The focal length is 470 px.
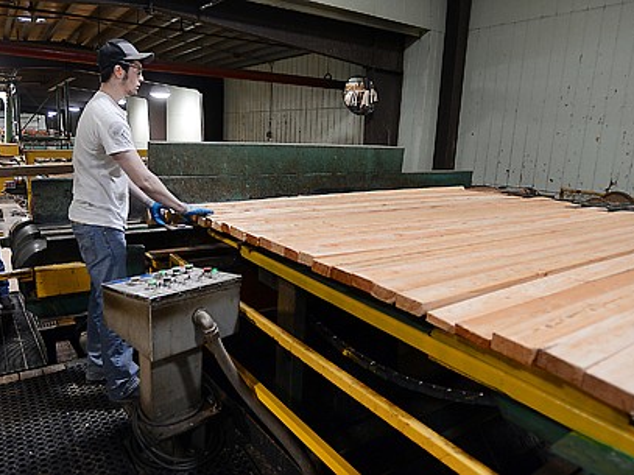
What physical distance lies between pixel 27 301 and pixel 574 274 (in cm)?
328

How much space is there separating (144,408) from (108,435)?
47 centimetres

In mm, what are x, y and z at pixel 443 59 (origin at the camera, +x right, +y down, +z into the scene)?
(1762, -2503, 6684)

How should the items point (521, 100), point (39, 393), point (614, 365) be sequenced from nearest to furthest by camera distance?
1. point (614, 365)
2. point (39, 393)
3. point (521, 100)

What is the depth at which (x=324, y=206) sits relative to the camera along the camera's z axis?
2.86 metres

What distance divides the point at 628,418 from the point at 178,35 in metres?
8.64

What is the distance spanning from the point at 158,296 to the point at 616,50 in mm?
5671

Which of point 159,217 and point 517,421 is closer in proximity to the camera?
point 517,421

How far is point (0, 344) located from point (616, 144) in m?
6.36

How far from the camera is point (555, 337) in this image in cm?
106

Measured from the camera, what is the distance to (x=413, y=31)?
21.1ft

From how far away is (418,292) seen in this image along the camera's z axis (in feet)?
4.35

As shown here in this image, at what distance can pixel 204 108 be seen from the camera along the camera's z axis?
40.5 ft

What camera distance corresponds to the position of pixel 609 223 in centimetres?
274

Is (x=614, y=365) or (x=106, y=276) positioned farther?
(x=106, y=276)

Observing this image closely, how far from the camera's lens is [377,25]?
6116 mm

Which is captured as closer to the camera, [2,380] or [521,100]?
[2,380]

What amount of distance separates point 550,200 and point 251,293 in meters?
2.46

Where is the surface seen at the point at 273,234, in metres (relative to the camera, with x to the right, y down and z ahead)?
(-0.19, -0.01, 2.00)

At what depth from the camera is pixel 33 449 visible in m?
2.14

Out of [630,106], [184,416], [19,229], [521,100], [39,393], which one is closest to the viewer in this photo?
[184,416]

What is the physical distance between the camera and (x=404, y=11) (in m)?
6.08

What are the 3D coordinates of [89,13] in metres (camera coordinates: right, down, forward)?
(-3.44, -3.38, 6.84)
